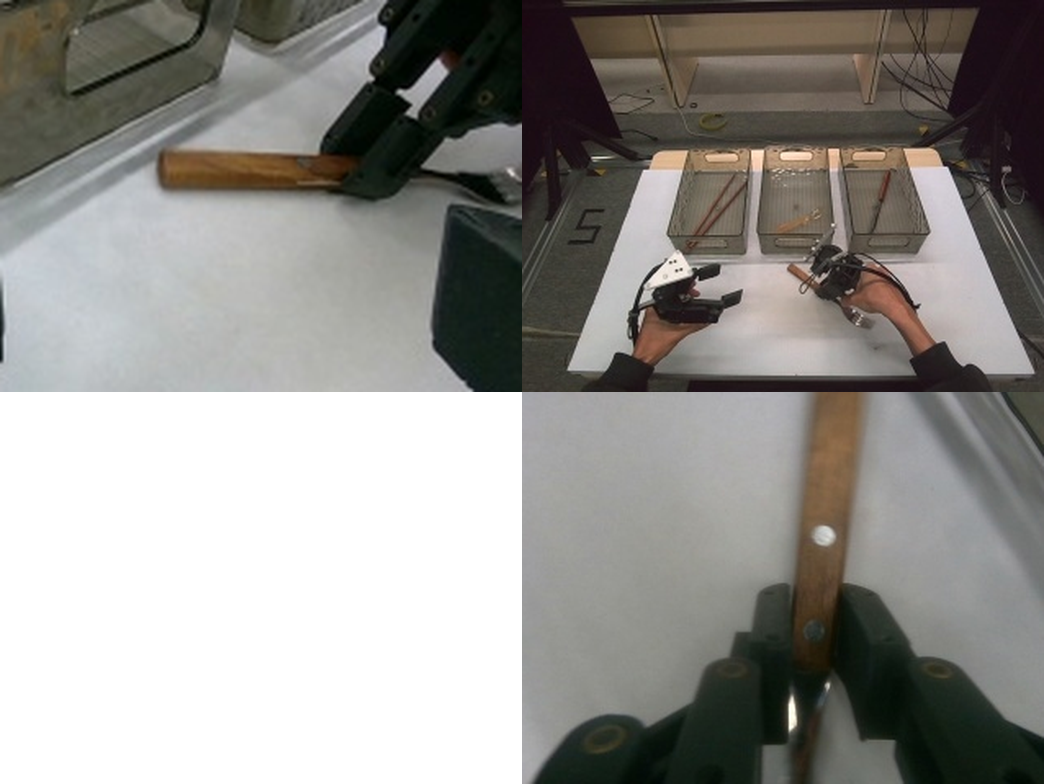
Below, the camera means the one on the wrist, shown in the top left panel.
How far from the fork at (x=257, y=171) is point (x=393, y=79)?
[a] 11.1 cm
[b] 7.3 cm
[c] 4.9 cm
b
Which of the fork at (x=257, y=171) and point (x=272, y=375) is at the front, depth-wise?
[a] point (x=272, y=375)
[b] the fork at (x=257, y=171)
a
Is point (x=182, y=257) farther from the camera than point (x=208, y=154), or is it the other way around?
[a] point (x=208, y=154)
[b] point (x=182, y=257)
a
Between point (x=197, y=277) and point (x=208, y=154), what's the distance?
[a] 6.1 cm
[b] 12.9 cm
a
